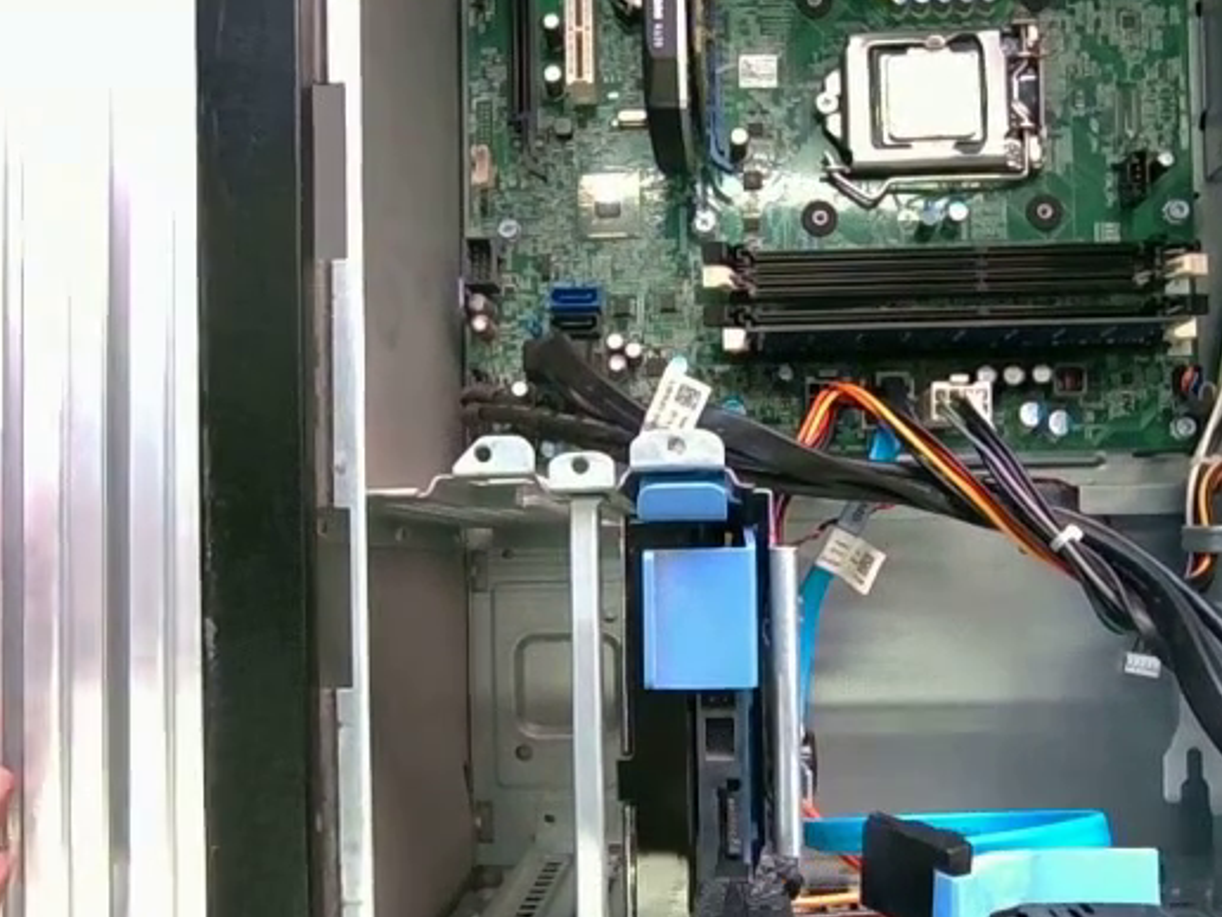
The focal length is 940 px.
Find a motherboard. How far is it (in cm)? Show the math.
Position in the image: (768, 186)
Endpoints: (467, 213), (1194, 213)
Apparent size = 1194 - 467 = 727 px
True size ≈ 24.3 cm
Depth = focal length * true size / apparent size = 940 * 24.3 / 727 = 31.4 cm
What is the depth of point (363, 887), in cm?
16.5
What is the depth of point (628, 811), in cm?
17.8
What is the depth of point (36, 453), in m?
0.342
